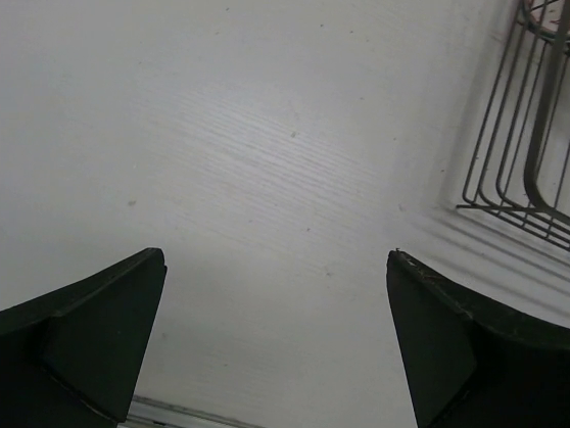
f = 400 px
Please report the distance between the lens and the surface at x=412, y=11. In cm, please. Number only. 38.1
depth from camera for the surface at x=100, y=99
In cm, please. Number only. 30.3
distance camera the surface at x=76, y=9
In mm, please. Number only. 303
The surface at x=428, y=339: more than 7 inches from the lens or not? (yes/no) no
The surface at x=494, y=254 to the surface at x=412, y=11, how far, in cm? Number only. 24.8
